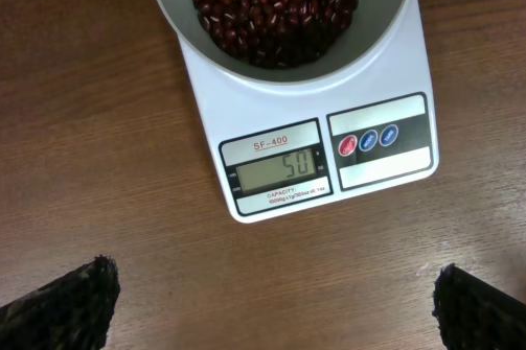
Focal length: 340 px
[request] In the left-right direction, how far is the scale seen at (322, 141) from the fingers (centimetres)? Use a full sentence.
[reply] The off-center distance of the scale seen at (322, 141) from the gripper centerline is 2.7 centimetres right.
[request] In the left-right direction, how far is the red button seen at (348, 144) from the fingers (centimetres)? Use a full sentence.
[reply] The off-center distance of the red button seen at (348, 144) from the gripper centerline is 4.5 centimetres right.
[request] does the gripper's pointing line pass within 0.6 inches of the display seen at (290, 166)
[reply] no
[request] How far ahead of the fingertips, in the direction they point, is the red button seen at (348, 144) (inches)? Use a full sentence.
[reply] In the gripper's forward direction, the gap from the tips to the red button seen at (348, 144) measures 5.6 inches.
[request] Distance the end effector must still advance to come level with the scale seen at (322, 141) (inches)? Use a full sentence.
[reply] The forward distance from the fingertips along the gripper's axis to the scale seen at (322, 141) is 5.5 inches.
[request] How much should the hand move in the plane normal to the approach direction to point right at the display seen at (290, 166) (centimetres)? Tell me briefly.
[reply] Move 0.5 centimetres right and 3.2 centimetres down.
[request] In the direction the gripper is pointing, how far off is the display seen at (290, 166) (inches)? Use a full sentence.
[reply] Along the tool axis, the display seen at (290, 166) sits beyond the tool tip by 5.3 inches.
